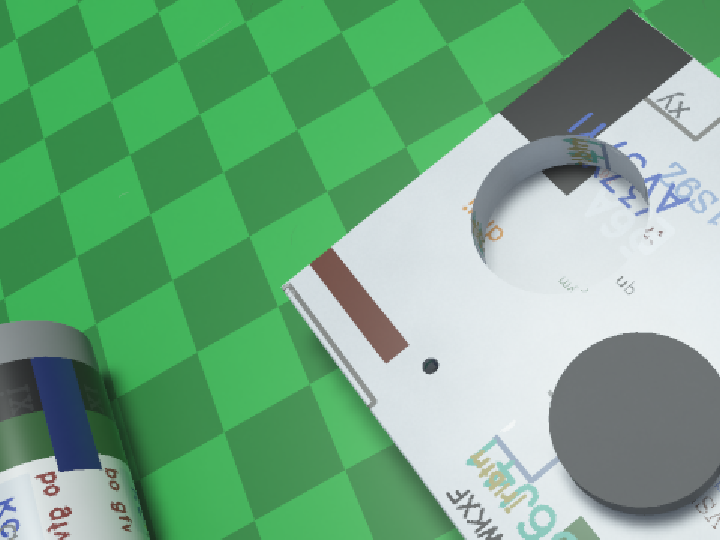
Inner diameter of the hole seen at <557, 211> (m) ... 0.05
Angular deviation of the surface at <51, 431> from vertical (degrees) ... 44
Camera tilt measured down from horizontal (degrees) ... 57
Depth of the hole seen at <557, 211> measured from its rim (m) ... 0.02
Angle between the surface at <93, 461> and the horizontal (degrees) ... 69
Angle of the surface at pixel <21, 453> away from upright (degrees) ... 64
